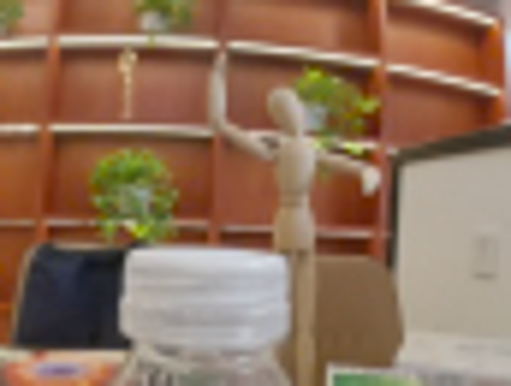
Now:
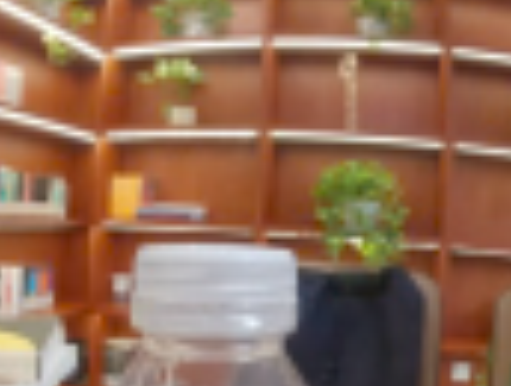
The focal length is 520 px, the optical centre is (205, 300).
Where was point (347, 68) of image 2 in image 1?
[127, 62]
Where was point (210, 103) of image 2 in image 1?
out of view
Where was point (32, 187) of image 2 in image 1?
out of view
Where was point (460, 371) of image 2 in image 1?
hidden
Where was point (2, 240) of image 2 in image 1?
out of view
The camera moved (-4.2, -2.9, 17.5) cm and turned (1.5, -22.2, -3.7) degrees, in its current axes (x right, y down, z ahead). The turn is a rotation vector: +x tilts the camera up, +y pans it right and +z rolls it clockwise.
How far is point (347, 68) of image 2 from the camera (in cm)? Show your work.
Same point in image 1: (127, 62)
Lens distortion: too large to triangulate
Estimated depth ~ 208.5 cm
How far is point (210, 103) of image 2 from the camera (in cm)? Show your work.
Same point in image 1: out of view, so can't triangulate
Estimated depth ~ 237.7 cm
